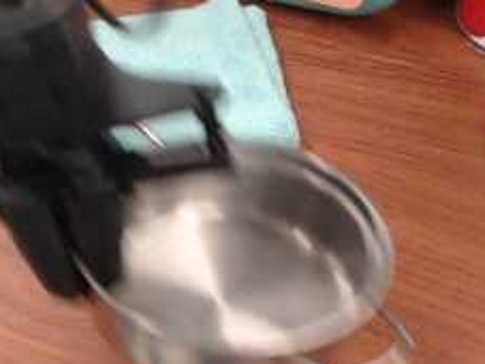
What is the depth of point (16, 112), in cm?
35.7
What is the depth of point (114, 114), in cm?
36.8
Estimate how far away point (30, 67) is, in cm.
34.6
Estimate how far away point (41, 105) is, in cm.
35.6
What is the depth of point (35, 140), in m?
0.364
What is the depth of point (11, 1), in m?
0.330
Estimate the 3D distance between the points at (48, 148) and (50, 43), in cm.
3.4
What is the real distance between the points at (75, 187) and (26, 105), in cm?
3.8
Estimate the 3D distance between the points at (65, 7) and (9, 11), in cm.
1.4
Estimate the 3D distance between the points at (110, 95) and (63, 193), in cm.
3.4
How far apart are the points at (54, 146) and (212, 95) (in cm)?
4.7
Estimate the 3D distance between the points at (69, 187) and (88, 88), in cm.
3.4
